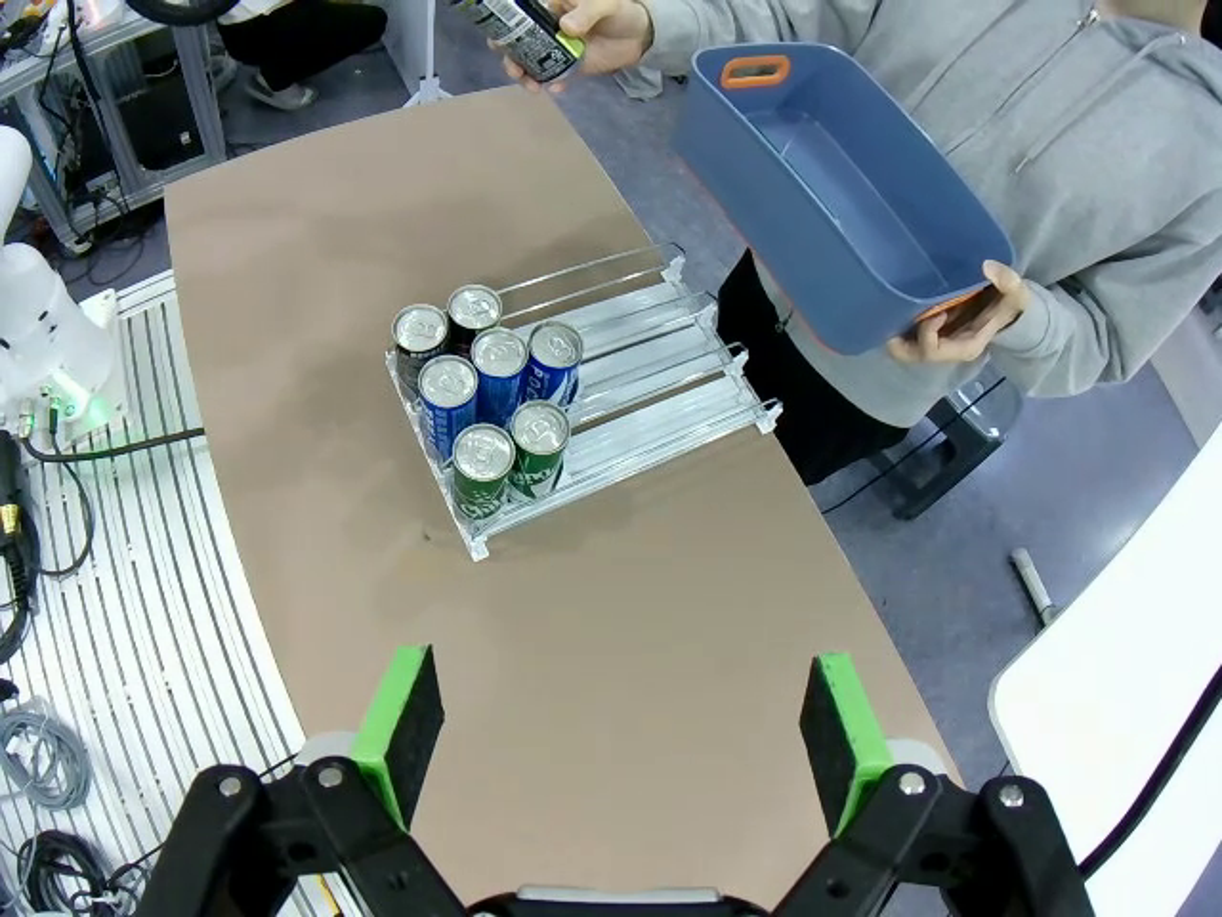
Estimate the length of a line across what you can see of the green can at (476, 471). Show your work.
True size ≈ 4.7 cm
Endpoints: (453, 471), (510, 471)
Size in pixels = 510 - 453 = 57 px
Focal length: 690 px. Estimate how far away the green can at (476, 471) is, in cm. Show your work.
Distance from the camera = focal length · true size / size in pixels = 690 · 4.7 / 57 = 56.9 cm
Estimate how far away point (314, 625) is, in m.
0.61
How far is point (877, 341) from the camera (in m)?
0.49
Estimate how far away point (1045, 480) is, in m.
2.03
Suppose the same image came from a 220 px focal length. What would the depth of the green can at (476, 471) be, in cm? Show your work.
Distance from the camera = focal length · true size / size in pixels = 220 · 4.7 / 57 = 18.1 cm
